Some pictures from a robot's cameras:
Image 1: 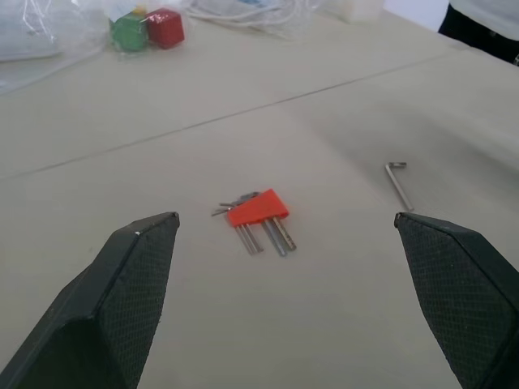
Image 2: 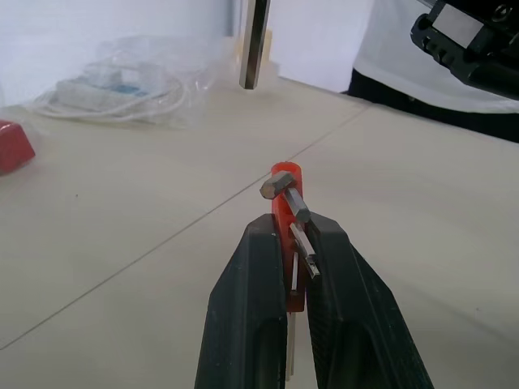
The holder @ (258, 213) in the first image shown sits 0.266 metres from the camera.
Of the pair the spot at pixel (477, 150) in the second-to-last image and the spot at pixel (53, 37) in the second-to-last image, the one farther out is the spot at pixel (53, 37) in the second-to-last image.
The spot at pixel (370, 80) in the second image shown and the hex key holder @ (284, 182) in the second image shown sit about 0.757 metres from each other.
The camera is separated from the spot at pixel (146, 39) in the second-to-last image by 0.467 metres.
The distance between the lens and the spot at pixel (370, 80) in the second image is 0.747 metres.
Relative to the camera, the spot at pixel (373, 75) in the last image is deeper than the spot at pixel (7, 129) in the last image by 0.397 metres.
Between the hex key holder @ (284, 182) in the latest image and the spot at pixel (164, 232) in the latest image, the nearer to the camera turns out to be the hex key holder @ (284, 182) in the latest image.
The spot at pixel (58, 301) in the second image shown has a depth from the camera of 0.212 metres.
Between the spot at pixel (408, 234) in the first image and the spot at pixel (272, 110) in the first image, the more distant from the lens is the spot at pixel (272, 110) in the first image.
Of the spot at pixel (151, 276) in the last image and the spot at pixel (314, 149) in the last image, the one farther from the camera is the spot at pixel (314, 149) in the last image.
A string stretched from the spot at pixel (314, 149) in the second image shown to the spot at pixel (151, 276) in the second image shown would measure 0.282 metres.
